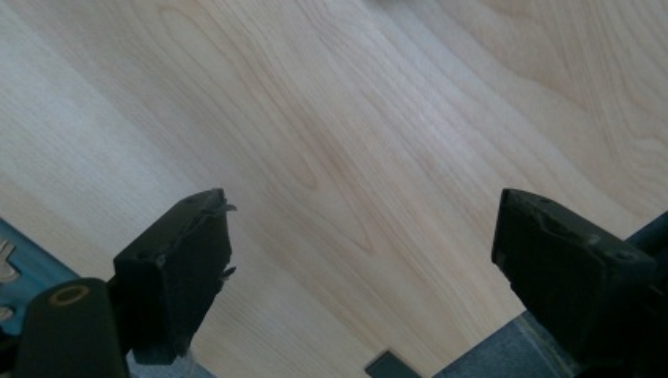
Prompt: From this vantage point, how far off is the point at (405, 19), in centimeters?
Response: I'd say 15.4 centimeters.

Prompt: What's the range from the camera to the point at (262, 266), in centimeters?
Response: Its depth is about 18.5 centimeters.

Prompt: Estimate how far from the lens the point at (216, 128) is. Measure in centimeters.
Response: The camera is 16.0 centimeters from the point at (216, 128).

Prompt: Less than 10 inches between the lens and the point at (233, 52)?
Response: Yes.

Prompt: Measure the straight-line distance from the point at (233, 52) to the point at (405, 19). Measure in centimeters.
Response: Around 7.8 centimeters, point to point.

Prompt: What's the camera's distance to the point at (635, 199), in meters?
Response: 0.197 meters.

